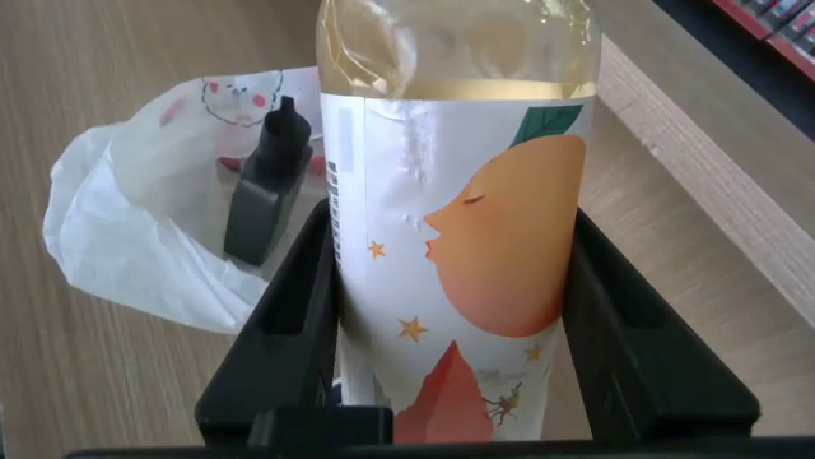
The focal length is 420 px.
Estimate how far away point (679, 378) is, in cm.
7.5
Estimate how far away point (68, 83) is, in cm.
35.4
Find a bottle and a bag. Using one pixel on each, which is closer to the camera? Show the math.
Bottle: at (460, 77), depth ≈ 8.0 cm
Bag: at (134, 227), depth ≈ 24.2 cm
Compare the depths: 8.0 < 24.2
Answer: bottle
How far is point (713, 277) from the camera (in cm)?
36.6
